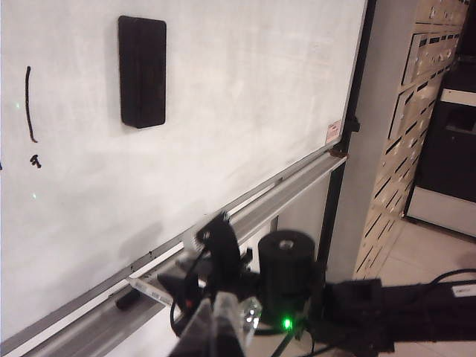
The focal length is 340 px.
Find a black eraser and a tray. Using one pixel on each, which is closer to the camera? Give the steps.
Black eraser: pixel (142, 71), depth ≈ 39.3 cm
Tray: pixel (282, 197), depth ≈ 80.8 cm
Compare the depths: 39.3 < 80.8
Closer to the camera: black eraser
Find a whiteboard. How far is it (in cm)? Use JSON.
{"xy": [245, 90], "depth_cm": 61.3}
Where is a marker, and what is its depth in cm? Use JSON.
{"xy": [149, 293], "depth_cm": 49.4}
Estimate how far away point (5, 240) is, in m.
0.347
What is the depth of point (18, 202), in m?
0.345
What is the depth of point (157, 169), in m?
0.494
